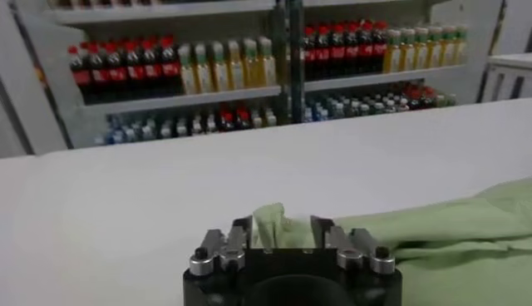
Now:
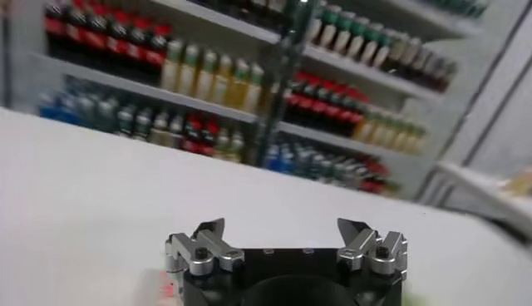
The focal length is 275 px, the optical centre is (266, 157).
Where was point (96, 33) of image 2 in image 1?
[116, 68]
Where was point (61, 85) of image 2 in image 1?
[106, 125]
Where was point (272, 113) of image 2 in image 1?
[293, 78]
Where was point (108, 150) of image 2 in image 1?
[160, 155]
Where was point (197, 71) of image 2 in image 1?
[211, 66]
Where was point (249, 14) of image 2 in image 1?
out of view
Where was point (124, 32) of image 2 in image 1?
[137, 58]
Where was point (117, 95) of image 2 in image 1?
[153, 116]
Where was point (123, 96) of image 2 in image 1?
[158, 115]
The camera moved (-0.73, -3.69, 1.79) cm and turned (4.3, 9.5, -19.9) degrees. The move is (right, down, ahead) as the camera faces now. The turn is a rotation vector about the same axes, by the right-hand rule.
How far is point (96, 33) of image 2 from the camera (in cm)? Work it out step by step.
Match in image 1: (116, 68)
Lens distortion: small
With the camera's turn undone = (116, 68) rotated by (-4.3, -9.5, 19.9) degrees = (98, 26)
Shift in y = 26 − 33 = -7 px, too small to triangulate
Depth ≈ 101.7 cm
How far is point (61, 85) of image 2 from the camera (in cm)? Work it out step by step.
Match in image 1: (106, 125)
Lens distortion: small
With the camera's turn undone = (106, 125) rotated by (-4.3, -9.5, 19.9) degrees = (62, 77)
Shift in y = 77 − 85 = -8 px, too small to triangulate
Depth ≈ 118.8 cm
